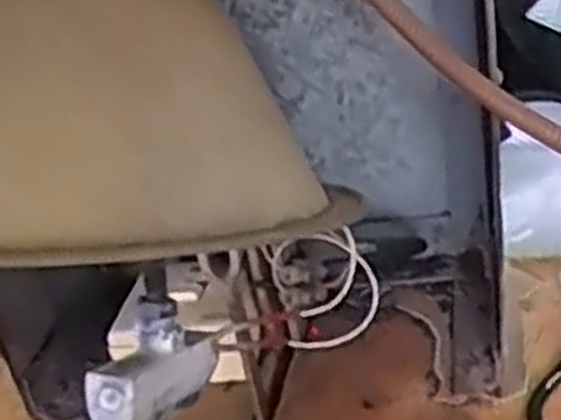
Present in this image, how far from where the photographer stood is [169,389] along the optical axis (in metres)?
0.435

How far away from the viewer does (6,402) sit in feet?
2.204

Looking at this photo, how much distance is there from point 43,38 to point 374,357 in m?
0.307

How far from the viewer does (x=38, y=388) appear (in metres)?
0.641

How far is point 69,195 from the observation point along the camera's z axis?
1.417 feet

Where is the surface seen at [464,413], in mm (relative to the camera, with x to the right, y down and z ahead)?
(109, 121, 571)

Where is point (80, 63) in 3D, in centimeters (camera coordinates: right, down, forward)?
(-8.1, -5.9, 43.8)

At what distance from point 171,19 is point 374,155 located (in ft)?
0.954

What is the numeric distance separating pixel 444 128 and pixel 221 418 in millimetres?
257

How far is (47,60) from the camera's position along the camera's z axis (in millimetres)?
431

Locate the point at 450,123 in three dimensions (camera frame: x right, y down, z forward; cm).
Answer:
(12.2, -6.2, 70.4)

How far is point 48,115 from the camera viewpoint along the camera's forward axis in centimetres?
42.7

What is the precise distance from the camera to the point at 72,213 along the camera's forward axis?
43.3 centimetres

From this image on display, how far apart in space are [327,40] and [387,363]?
22.4 centimetres

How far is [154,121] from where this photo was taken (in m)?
0.452

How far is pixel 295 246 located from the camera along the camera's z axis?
66.1 cm
